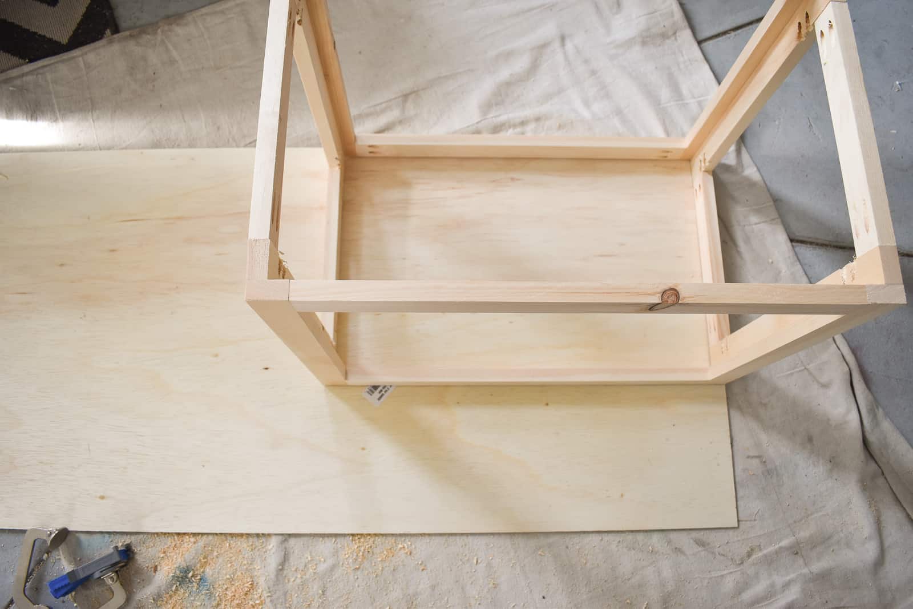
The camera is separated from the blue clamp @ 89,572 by 88 centimeters.
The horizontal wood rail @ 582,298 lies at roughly 64 centimeters from the camera.
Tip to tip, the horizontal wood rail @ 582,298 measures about 65 centimeters.
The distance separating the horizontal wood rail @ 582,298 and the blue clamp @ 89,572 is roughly 76 centimeters.
